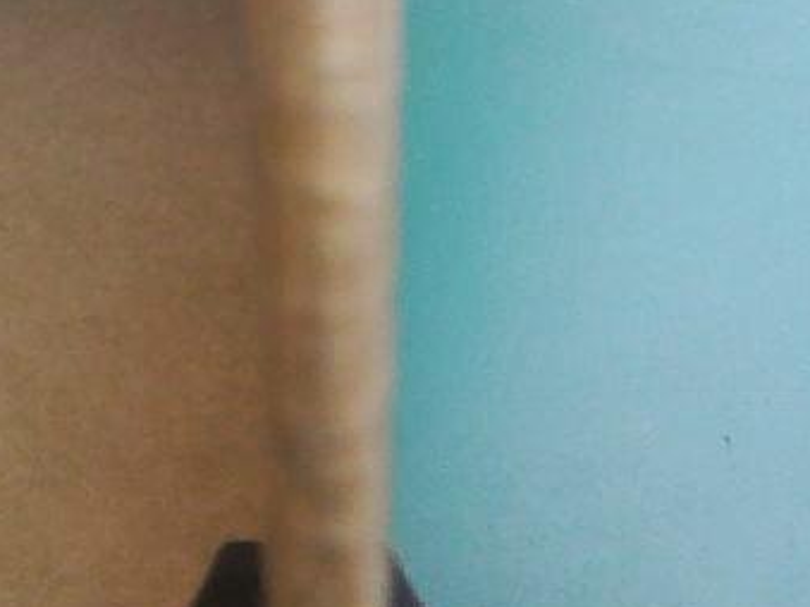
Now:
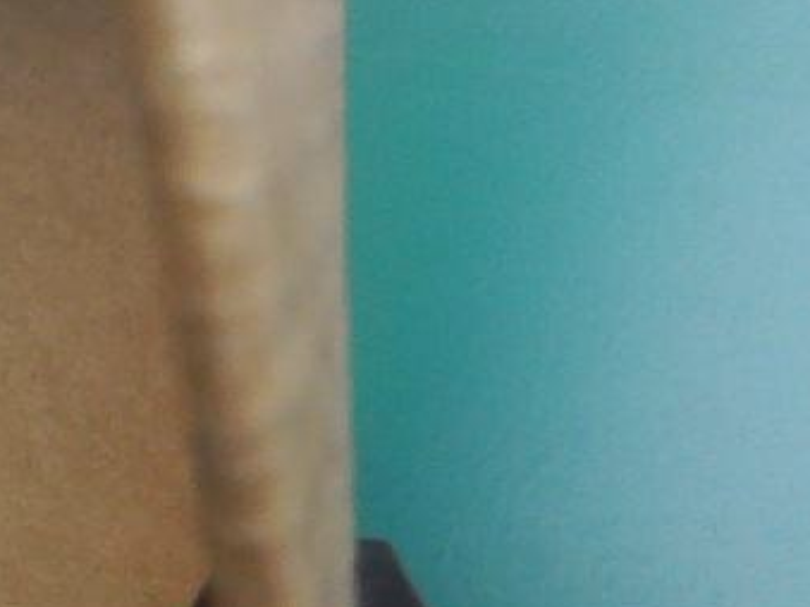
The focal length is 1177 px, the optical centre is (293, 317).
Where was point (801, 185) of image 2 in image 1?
[558, 117]
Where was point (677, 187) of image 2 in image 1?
[463, 121]
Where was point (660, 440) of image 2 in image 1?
[447, 321]
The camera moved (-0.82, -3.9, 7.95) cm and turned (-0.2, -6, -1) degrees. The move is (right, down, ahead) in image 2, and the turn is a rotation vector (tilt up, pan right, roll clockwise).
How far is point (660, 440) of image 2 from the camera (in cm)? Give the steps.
Match in image 1: (447, 321)
Lens distortion: small
With the camera's turn undone = (447, 321) rotated by (0.2, 6, 1) degrees = (575, 321)
Shift in y = 321 − 440 = -119 px
Pixels from centre = 321 − 317 = 4 px
Depth = (focal length × move down − pixels from centre × move ahead) / shift = (1177 × (-3.9) − 4 × 7.95) / (-119) = (-4590.3 − 31.8) / (-119) = -4622.1 / (-119) = 38.8 cm
